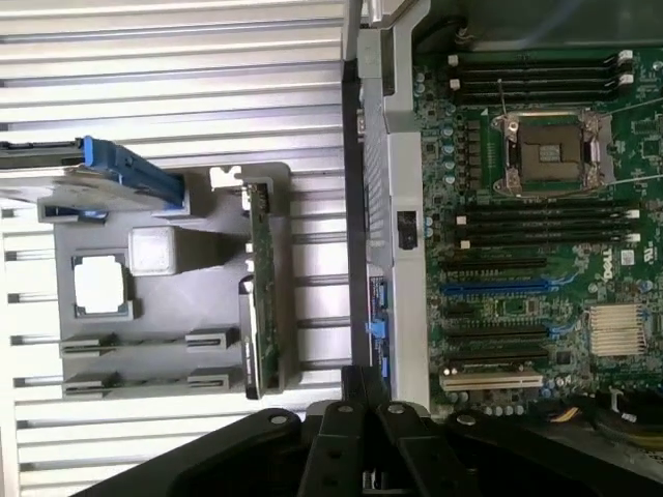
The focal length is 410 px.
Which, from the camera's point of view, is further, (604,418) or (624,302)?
(624,302)

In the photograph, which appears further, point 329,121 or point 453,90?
point 329,121

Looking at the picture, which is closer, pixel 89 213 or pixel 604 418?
pixel 604 418

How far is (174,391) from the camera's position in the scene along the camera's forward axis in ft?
1.221

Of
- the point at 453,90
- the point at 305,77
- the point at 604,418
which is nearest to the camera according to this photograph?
the point at 604,418

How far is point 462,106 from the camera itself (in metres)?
0.356

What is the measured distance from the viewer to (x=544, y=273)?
1.179 feet

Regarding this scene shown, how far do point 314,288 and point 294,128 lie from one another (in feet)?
0.491

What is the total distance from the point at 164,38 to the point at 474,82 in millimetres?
289

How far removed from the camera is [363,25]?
0.246 metres

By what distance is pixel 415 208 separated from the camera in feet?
0.683

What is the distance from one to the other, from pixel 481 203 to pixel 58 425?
0.443 m

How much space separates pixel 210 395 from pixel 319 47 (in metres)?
0.341

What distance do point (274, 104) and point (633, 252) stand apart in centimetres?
35.0

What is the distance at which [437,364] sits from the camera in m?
0.360

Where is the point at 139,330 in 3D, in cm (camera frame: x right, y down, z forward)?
(-17.5, 7.1, 37.1)

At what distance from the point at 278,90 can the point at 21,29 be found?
248 millimetres

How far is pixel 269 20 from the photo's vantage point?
378mm

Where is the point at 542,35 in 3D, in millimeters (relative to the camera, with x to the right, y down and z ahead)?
(177, -182, 337)

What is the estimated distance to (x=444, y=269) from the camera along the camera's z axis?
1.166 feet

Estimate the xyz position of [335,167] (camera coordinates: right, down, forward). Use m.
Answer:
(0.004, -0.080, 0.379)

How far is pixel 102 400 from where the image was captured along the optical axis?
0.380m

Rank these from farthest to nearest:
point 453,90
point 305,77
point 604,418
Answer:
point 305,77
point 453,90
point 604,418
